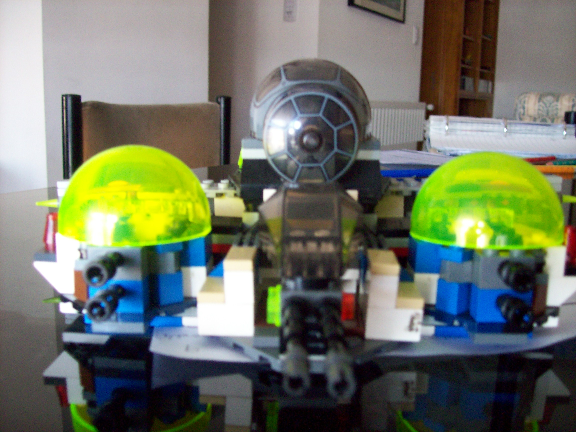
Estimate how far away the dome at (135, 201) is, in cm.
19.6
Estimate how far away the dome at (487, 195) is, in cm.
19.6
